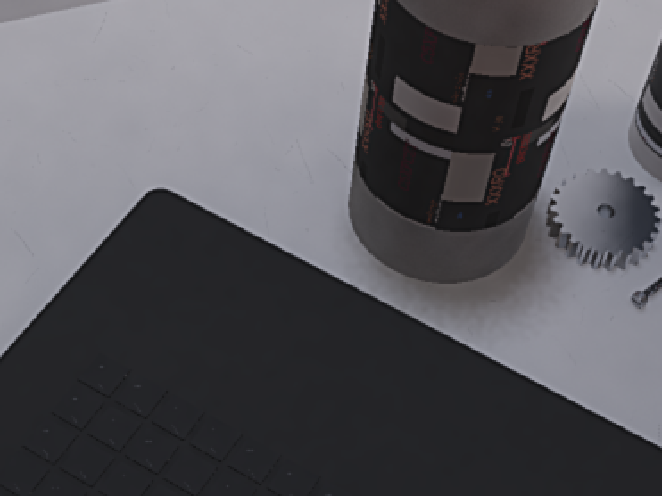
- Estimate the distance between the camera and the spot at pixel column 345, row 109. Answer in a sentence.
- It's 27.9 inches away.
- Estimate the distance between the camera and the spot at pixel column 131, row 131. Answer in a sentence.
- It's 27.2 inches away.
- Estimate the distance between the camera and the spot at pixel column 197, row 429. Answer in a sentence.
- It's 22.8 inches away.
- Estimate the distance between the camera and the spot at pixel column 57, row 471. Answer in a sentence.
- It's 22.1 inches away.
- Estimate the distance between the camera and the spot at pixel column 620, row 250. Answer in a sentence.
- It's 25.7 inches away.
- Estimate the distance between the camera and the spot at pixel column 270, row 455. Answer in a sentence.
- It's 22.5 inches away.
